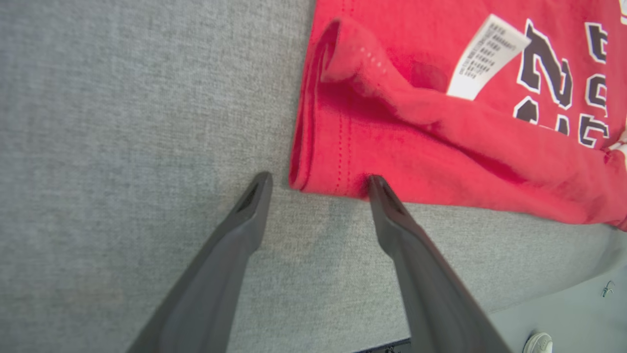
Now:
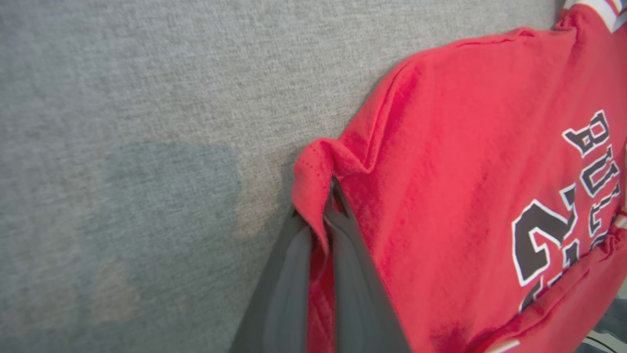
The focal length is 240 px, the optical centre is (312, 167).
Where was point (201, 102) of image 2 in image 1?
out of view
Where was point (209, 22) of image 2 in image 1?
out of view
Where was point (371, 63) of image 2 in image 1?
out of view
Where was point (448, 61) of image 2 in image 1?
out of view
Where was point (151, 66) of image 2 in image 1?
out of view
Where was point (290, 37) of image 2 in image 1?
out of view
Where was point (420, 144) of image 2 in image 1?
out of view
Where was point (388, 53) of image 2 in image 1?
out of view
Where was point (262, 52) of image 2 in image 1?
out of view
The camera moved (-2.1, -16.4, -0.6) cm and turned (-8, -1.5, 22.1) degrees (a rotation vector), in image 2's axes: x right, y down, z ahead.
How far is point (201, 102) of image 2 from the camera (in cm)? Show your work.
In image 1: out of view, so can't triangulate
Depth ≈ 8.1 cm
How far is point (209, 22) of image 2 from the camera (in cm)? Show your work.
In image 1: out of view, so can't triangulate
Depth ≈ 8.2 cm
